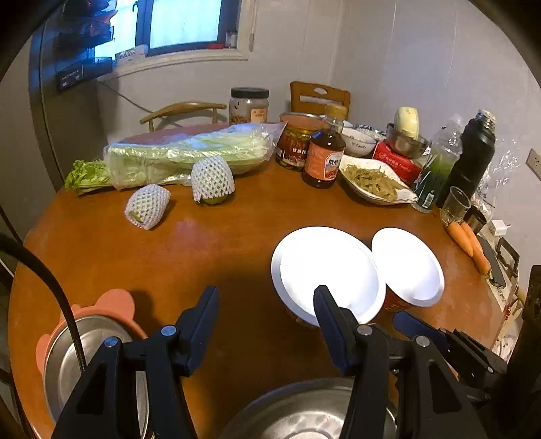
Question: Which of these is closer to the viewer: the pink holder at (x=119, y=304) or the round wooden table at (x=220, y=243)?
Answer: pink holder

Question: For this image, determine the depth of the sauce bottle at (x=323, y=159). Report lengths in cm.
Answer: 31.7

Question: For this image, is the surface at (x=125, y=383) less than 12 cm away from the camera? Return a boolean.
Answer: true

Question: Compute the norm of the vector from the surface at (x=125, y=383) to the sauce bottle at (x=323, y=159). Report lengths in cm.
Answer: 35.5

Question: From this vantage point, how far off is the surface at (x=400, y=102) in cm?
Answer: 71.0

